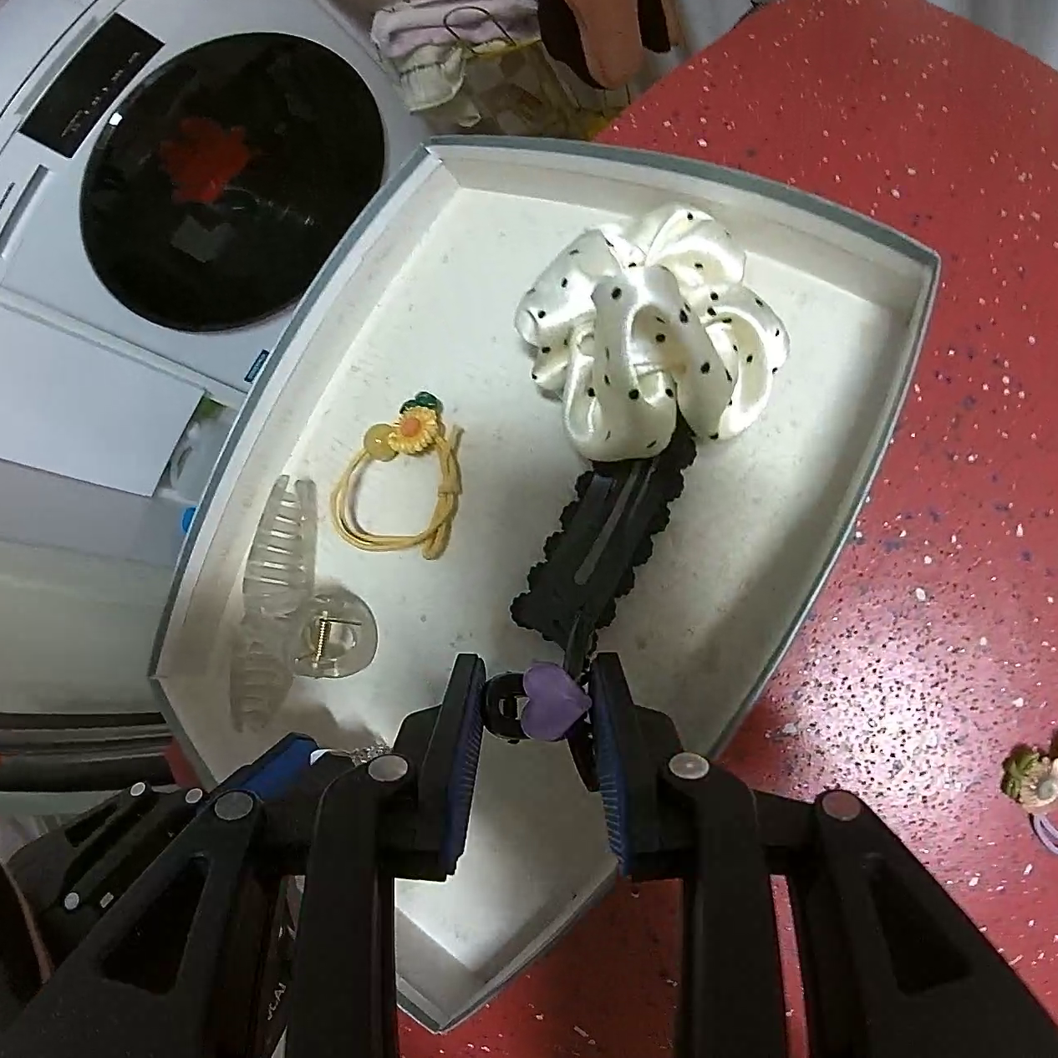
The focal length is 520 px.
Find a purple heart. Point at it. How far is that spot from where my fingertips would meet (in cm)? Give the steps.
Where the fingertips would meet: pixel (538, 685), depth ≈ 12.9 cm
Purple heart: pixel (557, 701), depth ≈ 11.1 cm
Forward = object depth - fingertip depth = 11.1 - 12.9 = -1.8 cm
Right of the fingertips ≈ 0.4 cm
Down from the fingertips ≈ -0.1 cm
Distance = √(forward² + right² + down²) = √((-1.8)² + 0.4² + (-0.1)²) = 1.8 cm
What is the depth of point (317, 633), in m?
0.16
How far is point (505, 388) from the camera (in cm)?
17.2
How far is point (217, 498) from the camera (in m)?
0.19
